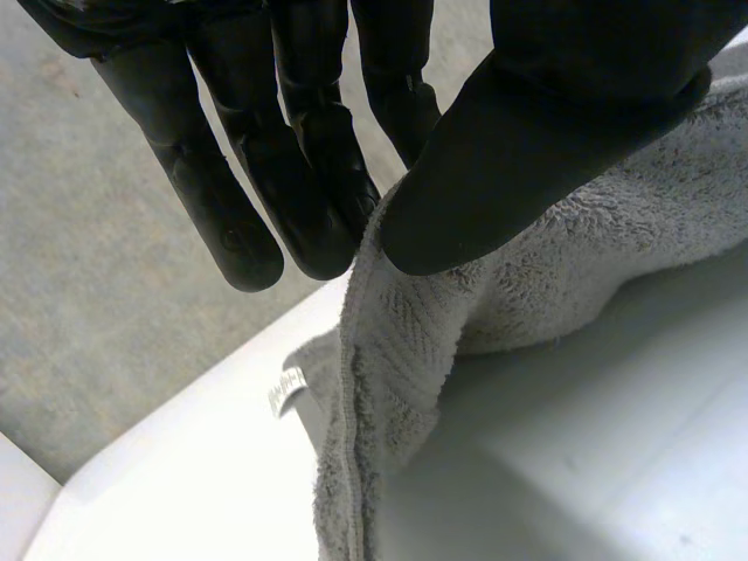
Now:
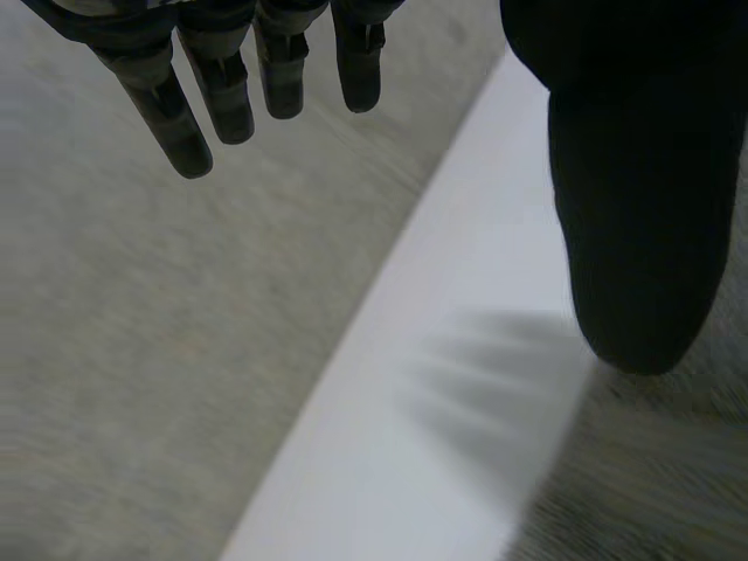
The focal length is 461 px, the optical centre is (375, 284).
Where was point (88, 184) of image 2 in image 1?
[133, 122]
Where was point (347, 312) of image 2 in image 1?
[290, 301]
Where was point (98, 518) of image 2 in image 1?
[29, 374]
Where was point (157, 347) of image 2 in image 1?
[131, 265]
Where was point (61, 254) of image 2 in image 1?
[90, 165]
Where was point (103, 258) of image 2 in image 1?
[120, 182]
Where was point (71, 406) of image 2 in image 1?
[47, 281]
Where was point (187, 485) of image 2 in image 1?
[108, 379]
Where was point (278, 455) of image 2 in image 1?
[188, 386]
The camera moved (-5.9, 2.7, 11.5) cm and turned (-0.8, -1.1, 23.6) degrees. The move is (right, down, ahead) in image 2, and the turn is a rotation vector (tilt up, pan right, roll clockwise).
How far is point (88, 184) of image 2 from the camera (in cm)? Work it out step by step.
Match in image 1: (133, 122)
Lens distortion: small
With the camera's turn undone = (133, 122) rotated by (0.8, 1.1, -23.6) degrees = (98, 225)
Parallax in y = 225 - 184 = 41 px
Pixels from centre = 225 - 284 = -59 px
Depth = (focal length * move down - pixels from centre * move ahead) / parallax = (461 * 2.7 - (-59) * 11.5) / 41 = (1244.7 - (-678.5)) / 41 = 1923.2 / 41 = 46.9 cm
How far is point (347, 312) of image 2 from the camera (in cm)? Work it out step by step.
Match in image 1: (290, 301)
Lens distortion: small
With the camera's turn undone = (290, 301) rotated by (0.8, 1.1, -23.6) degrees = (311, 325)
Parallax in x = 311 - 347 = -36 px
Pixels from centre = 311 - 375 = -64 px
Depth = (focal length * move right - pixels from centre * move ahead) / parallax = (461 * (-5.9) - (-64) * 11.5) / (-36) = (-2719.9 - (-736)) / (-36) = -1983.9 / (-36) = 55.1 cm
